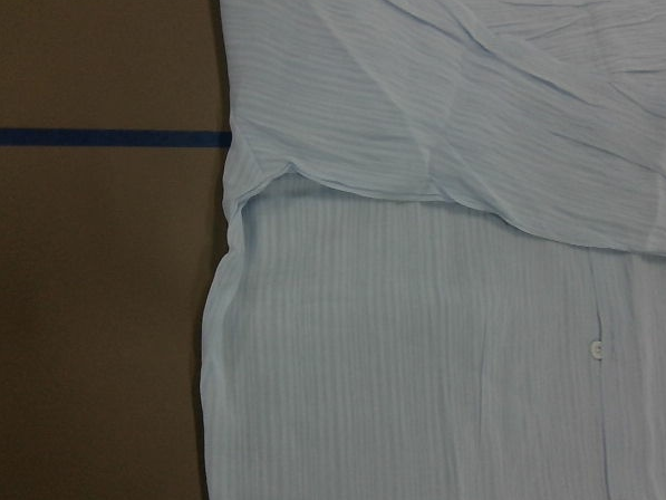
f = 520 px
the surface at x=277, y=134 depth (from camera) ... 31.3 centimeters
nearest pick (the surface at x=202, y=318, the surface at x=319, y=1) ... The surface at x=202, y=318
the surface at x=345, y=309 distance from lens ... 30.8 centimeters
